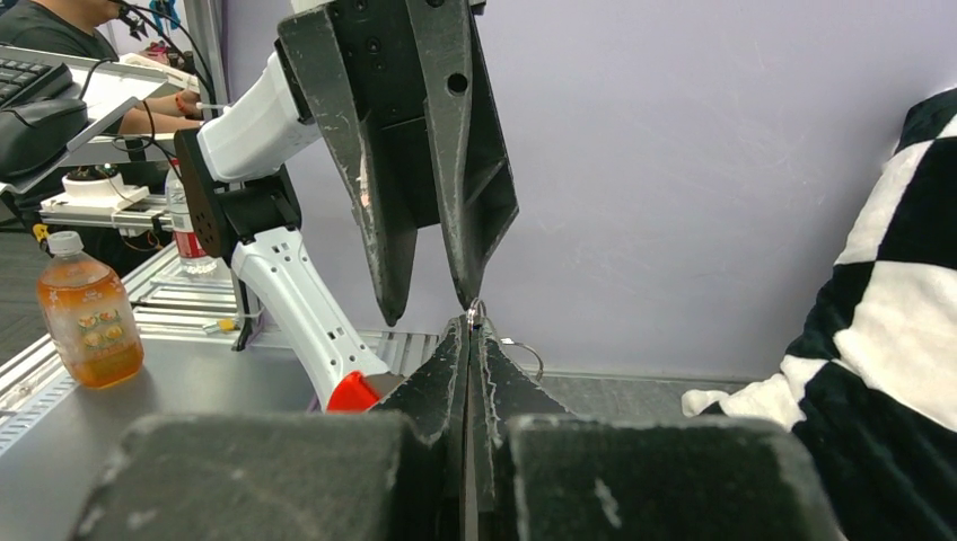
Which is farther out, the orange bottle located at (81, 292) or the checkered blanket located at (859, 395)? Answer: The orange bottle is more distant.
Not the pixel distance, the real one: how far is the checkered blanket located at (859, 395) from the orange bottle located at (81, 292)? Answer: Somewhere around 855 mm.
